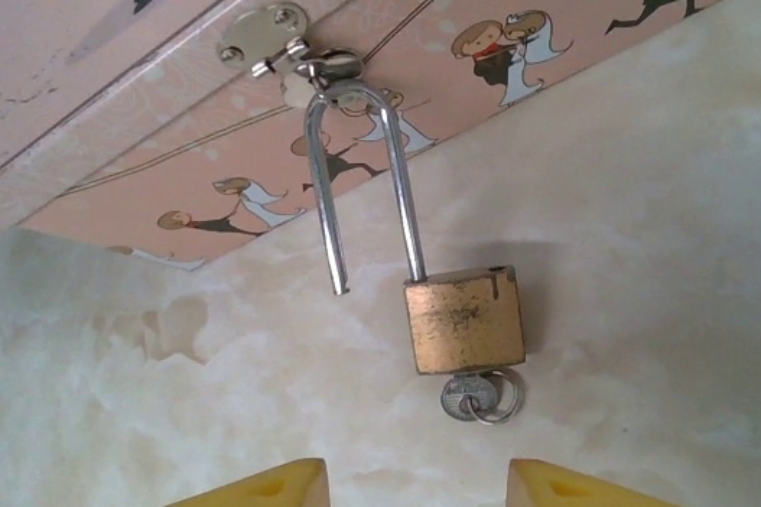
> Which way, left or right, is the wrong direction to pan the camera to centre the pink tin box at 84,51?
Right.
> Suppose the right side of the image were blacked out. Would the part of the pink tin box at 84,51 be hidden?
No.
